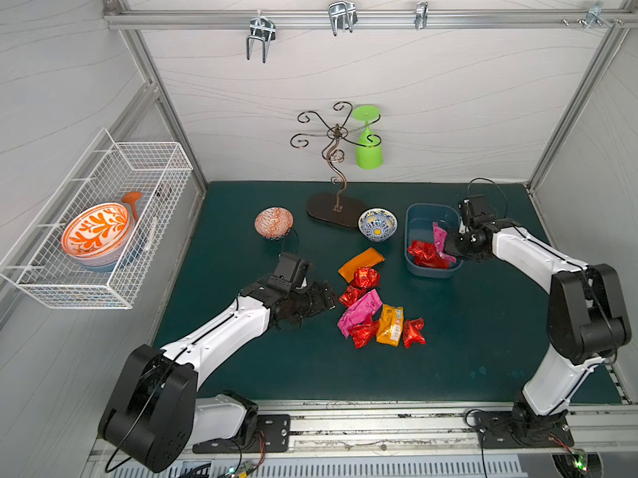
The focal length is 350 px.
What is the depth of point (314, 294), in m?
0.789
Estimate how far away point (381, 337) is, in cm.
87.4
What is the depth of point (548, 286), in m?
0.551
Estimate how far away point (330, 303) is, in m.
0.787
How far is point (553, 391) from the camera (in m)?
0.591
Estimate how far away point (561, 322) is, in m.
0.511
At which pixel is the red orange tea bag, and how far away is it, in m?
(365, 276), 0.968 m
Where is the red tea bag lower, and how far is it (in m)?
(364, 332), 0.867 m
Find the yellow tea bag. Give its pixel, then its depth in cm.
(390, 324), 87.9 cm
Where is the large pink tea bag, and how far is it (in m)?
(368, 305), 0.907 m
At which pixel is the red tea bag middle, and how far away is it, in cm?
(351, 293), 94.1 cm
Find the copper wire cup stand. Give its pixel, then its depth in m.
(337, 210), 1.148 m
